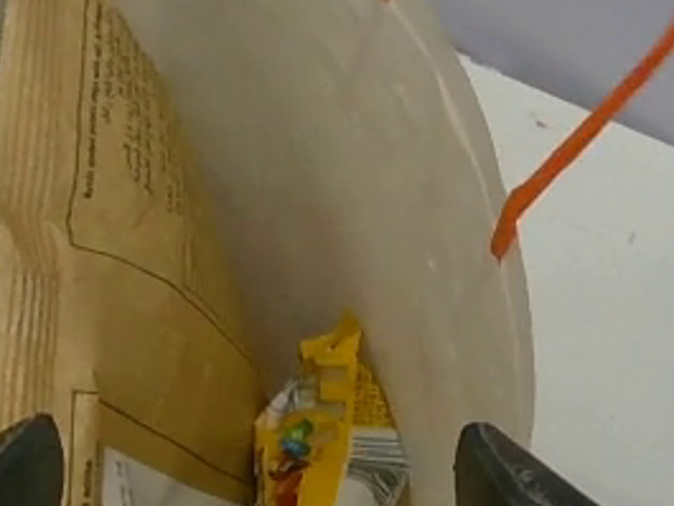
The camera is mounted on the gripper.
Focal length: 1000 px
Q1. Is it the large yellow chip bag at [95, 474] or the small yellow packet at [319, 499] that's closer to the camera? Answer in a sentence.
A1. Of the large yellow chip bag at [95, 474] and the small yellow packet at [319, 499], the one in front from the camera's view is the large yellow chip bag.

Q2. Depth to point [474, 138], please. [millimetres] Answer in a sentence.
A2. The depth of point [474, 138] is 249 millimetres.

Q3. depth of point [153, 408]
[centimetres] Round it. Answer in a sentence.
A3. Point [153, 408] lies at roughly 26 centimetres from the camera.

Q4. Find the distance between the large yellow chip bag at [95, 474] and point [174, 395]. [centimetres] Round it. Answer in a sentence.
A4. The large yellow chip bag at [95, 474] and point [174, 395] sit about 5 centimetres from each other.

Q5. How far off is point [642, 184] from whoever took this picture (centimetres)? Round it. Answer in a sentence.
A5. Point [642, 184] has a depth from the camera of 55 centimetres.

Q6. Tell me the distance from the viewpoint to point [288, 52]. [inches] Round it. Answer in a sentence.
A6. Looking through the camera, point [288, 52] is about 12 inches away.

